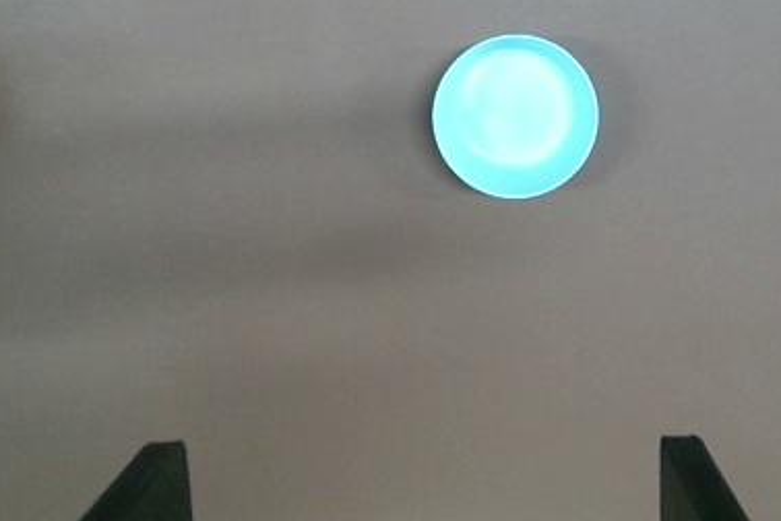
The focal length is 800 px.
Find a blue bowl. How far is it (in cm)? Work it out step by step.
Position in the image: (517, 100)
Edges: (432, 116), (598, 116)
Apparent size = 598 − 432 = 166 px
Actual size ≈ 12.2 cm
Distance = focal length × actual size ÷ apparent size = 800 × 12.2 ÷ 166 = 58.8 cm
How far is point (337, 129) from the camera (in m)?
0.628
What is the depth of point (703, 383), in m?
0.670
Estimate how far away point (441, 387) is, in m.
0.674
